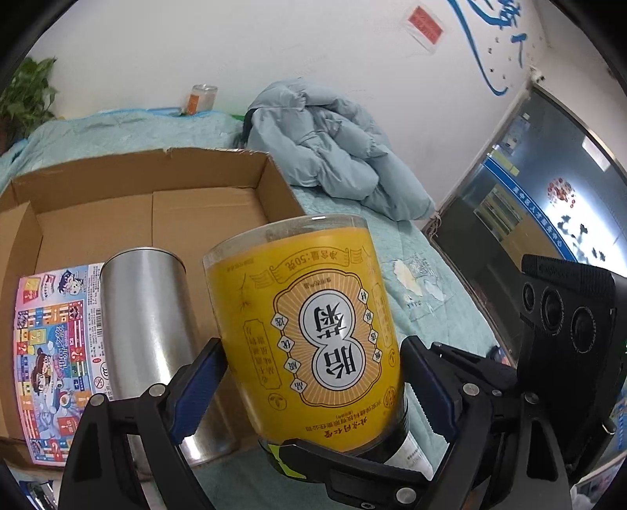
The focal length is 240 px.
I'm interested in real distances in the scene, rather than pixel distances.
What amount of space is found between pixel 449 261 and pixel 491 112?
5.105 feet

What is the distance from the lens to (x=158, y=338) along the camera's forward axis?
0.13m

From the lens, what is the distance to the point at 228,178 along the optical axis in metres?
0.34

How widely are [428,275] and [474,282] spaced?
208.0 centimetres

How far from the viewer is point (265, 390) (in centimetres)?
8.8

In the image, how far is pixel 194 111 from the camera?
0.54 m

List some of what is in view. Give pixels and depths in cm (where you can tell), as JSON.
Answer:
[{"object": "bundled light blue jacket", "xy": [325, 149], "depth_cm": 42.9}, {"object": "small glass jar", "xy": [202, 98]}, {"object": "yellow-labelled clear jar", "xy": [314, 314]}, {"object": "dark glass door", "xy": [529, 220]}, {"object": "colourful printed pack", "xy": [55, 353]}, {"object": "steel canister", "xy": [145, 322], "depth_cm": 12.8}]

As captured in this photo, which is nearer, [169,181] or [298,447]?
[298,447]

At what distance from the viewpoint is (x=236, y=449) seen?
0.12m

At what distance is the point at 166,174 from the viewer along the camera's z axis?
0.28 metres

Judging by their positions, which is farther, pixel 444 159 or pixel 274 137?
pixel 444 159

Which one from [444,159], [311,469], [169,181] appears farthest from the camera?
[444,159]

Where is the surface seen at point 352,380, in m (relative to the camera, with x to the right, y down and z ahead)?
(0.015, 0.042, 0.085)

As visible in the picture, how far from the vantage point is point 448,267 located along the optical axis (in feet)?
1.75

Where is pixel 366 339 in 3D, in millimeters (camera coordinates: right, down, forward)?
(21, 26, 90)

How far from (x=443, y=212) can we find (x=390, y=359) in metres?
2.55

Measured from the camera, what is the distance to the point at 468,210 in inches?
77.66

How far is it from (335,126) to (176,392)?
0.51m
